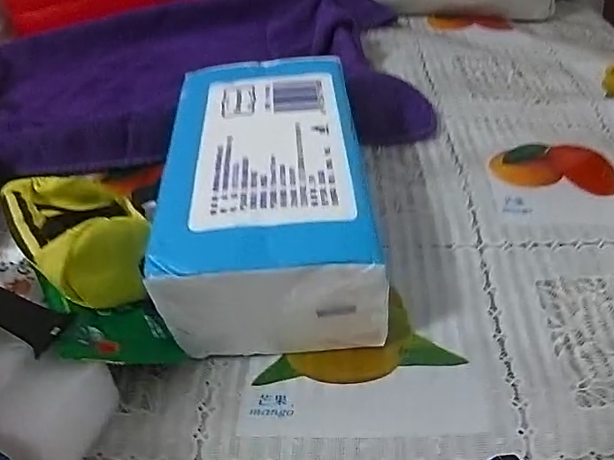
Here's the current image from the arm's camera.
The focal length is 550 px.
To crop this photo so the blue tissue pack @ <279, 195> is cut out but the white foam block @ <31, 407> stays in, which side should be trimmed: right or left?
Right
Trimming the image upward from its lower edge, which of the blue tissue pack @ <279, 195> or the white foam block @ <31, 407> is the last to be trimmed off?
The blue tissue pack
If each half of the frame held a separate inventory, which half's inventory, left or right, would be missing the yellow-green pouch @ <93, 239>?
Right
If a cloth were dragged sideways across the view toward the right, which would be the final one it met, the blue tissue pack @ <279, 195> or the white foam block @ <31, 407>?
The blue tissue pack
